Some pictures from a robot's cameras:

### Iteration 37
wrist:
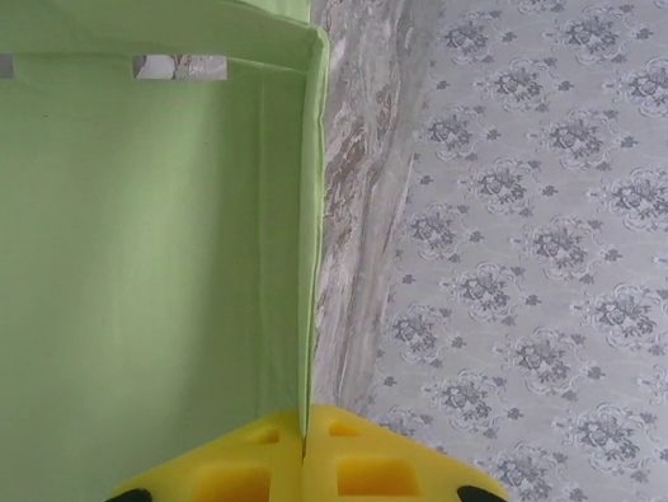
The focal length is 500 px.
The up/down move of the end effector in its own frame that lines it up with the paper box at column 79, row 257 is 10 mm up.
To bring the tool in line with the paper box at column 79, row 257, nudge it left.
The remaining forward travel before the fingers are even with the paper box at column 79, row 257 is 54 mm.

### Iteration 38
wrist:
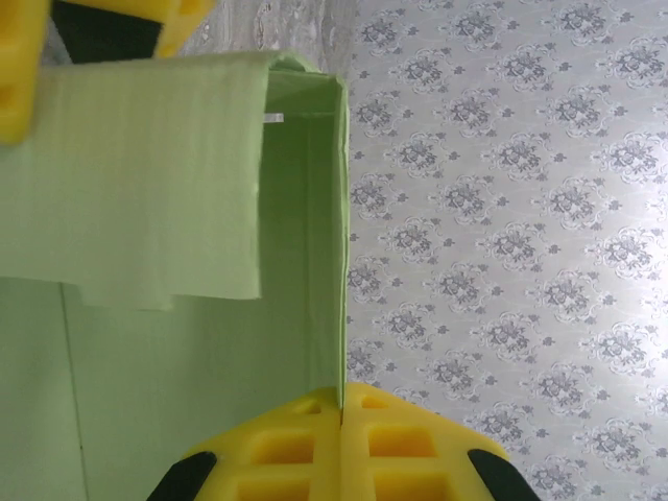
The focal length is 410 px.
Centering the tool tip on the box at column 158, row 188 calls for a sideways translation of 30 mm to the left.
